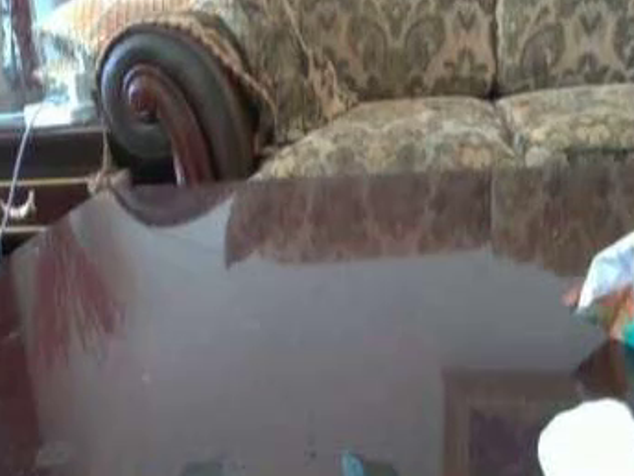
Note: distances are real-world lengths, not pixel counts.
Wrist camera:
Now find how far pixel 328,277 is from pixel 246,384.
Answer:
approximately 15.5cm
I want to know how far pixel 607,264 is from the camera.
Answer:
approximately 36.8cm
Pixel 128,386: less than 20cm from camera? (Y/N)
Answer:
N
